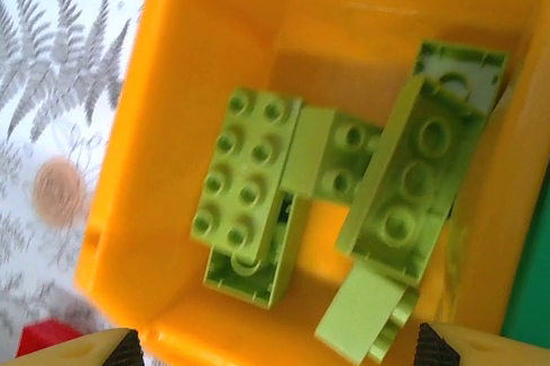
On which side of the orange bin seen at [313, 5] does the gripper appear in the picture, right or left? left
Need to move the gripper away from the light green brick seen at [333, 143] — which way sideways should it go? left
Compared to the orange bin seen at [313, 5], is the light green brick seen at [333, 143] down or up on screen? down
